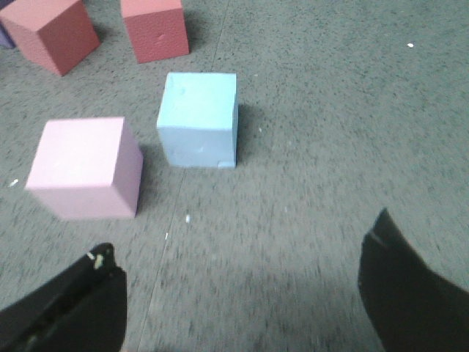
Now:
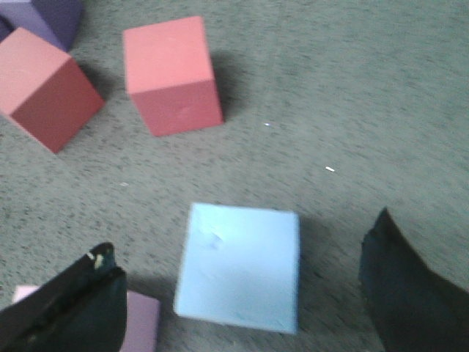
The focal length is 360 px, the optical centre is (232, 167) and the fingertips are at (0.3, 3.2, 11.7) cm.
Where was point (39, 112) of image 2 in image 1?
[57, 35]
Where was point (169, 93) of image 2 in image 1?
[151, 19]
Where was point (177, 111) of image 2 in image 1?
[156, 38]
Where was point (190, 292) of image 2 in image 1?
[165, 115]
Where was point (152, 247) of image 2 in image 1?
[138, 128]
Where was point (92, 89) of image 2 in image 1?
[93, 31]
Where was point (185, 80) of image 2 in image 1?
[162, 8]
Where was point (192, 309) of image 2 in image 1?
[167, 123]
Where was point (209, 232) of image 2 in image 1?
[179, 86]
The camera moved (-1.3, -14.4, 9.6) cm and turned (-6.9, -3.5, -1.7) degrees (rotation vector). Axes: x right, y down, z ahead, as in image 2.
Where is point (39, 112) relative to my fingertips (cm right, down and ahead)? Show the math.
Match in image 1: (57, 35)
Lens distortion: small
Corrected for the turn = (57, 35) rotated by (6.9, 3.5, 1.7) degrees = (80, -17)
Disparity in y = -17 - 112 = -129 px
Pixels from centre = -17 - 167 = -184 px
Depth = (focal length × move down - pixels from centre × move ahead) / disparity = (360 × (-14.4) - (-184) × 9.6) / (-129) = (-5184 - (-1766.4)) / (-129) = -3417.6 / (-129) = 26.5 cm
Right of the camera ≈ -14.0 cm
Down from the camera ≈ -4.0 cm
From the fingertips = (right, down, depth) - fingertips = (-14.0, -4.0, 26.5) - (0.3, 3.2, 11.7) = (-14.3, -7.2, 14.8) cm
Between the fingers? no
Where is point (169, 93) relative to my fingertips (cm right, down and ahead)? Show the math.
Match in image 1: (151, 19)
Lens distortion: small
Corrected for the turn = (151, 19) rotated by (6.9, 3.5, 1.7) degrees = (175, -35)
Disparity in y = -35 - 93 = -128 px
Pixels from centre = -35 - 167 = -202 px
Depth = (focal length × move down - pixels from centre × move ahead) / disparity = (360 × (-14.4) - (-202) × 9.6) / (-128) = (-5184 - (-1939.2)) / (-128) = -3244.8 / (-128) = 25.4 cm
Right of the camera = (x - centre x) × depth / focal length = (169 - 232) × 25.4 / 360 = -4.4 cm
Down from the camera = (y - centre y) × depth / focal length = (93 - 167) × 25.4 / 360 = -5.2 cm
From the fingertips = (right, down, depth) - fingertips = (-4.4, -5.2, 25.4) - (0.3, 3.2, 11.7) = (-4.7, -8.4, 13.7) cm
Between the fingers? no
